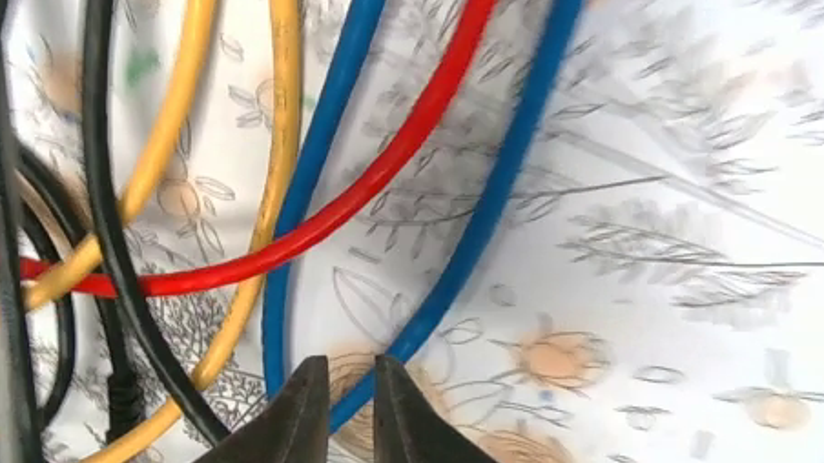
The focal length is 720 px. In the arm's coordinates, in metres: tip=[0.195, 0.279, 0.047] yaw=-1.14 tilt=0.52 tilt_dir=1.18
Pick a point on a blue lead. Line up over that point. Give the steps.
Blue lead: at (529, 130)
Where the gripper would land: (402, 296)
Offset right in the image ≈ 0.027 m
Offset up in the image ≈ 0.046 m
Image right, in the arm's axes = (cos(yaw), sin(yaw)) = (cos(-1.14), sin(-1.14)) = (0.418, -0.909)
Image up, in the arm's axes = (-sin(yaw), cos(yaw)) = (0.909, 0.418)
Move = offset right · image right + offset up · image up = 0.027 · (0.418, -0.909) + 0.046 · (0.909, 0.418) = (0.053, -0.005) m
Goal = tip + move = (0.195, 0.279) + (0.053, -0.005) = (0.248, 0.274) m
Length of the move = √(0.053² + (-0.005)²) = 0.053 m
Lined up to begin with (within 0.02 m)? 0.053 ≥ 0.02, so no
